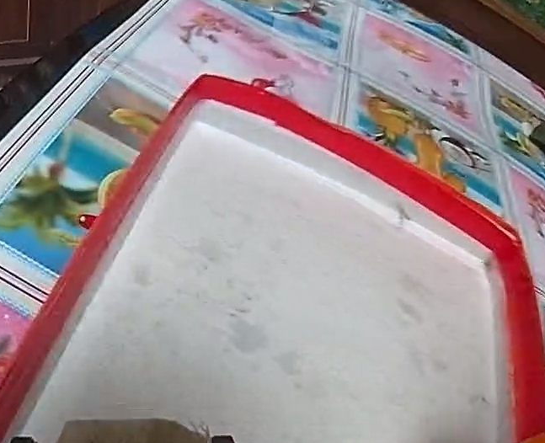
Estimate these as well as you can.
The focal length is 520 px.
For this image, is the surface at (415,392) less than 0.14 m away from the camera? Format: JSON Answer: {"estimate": false}
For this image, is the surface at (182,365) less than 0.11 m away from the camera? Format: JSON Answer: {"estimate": false}
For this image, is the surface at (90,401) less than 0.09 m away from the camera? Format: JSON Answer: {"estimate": false}
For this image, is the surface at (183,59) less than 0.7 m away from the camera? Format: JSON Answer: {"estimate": true}
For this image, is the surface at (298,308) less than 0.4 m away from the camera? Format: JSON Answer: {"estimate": true}
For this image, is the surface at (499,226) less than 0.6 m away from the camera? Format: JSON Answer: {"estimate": true}
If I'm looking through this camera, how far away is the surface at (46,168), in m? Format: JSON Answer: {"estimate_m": 0.205}
